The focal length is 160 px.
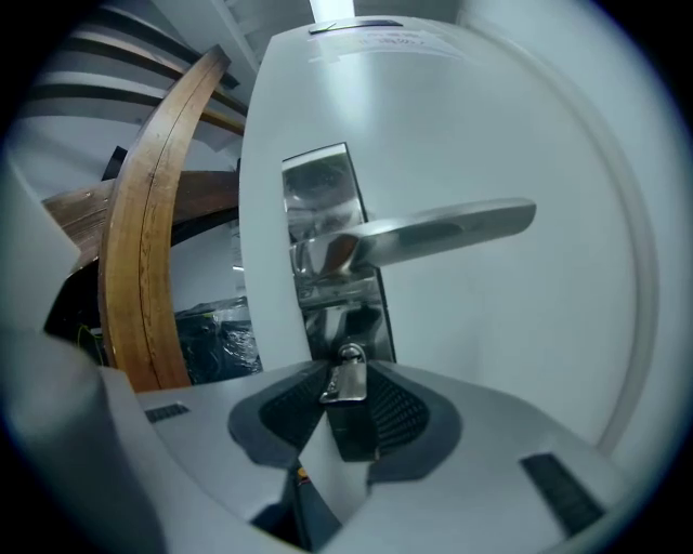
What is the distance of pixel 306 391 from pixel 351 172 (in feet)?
0.505

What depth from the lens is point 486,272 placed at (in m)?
0.105

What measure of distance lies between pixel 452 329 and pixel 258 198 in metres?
0.196

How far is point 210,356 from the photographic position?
55.0 cm

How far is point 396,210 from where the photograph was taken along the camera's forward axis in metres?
0.115

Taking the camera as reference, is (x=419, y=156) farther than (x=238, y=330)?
No

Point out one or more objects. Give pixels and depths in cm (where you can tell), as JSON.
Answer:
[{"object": "lever handle", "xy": [440, 232]}, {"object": "small silver key", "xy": [344, 384], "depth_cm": 9.7}, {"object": "round keyhole", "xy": [350, 354], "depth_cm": 11.9}, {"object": "white door", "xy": [509, 347]}]

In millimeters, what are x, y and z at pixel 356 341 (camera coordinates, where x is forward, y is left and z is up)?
(120, -7, -49)

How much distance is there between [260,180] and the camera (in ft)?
0.433

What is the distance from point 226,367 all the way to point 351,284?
2.611 ft

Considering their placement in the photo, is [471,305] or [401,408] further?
[471,305]

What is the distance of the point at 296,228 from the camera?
0.388ft

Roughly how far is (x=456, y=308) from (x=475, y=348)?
3.9cm

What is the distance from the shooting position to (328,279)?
0.371 feet

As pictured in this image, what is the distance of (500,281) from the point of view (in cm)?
10.3

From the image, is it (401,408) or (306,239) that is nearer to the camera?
(401,408)

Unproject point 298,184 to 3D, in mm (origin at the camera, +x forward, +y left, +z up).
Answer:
(121, 41, 77)

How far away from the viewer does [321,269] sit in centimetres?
11.3
